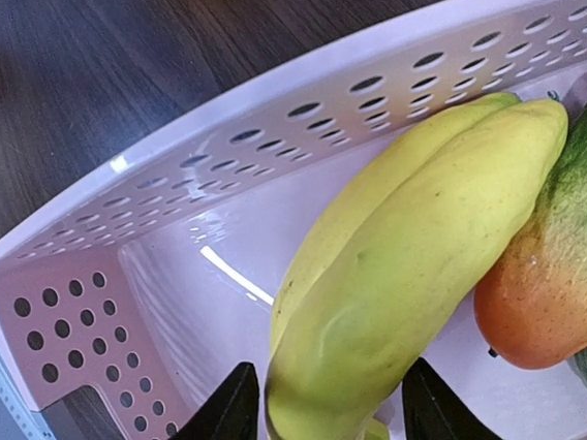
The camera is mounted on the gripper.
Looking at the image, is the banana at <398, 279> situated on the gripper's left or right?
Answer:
right
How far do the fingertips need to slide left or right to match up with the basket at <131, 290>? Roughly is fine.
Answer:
left by 0.10 metres
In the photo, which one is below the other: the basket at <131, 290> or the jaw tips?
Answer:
the jaw tips
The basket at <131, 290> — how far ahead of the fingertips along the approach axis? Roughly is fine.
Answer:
0.06 metres
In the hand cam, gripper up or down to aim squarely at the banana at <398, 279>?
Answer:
up
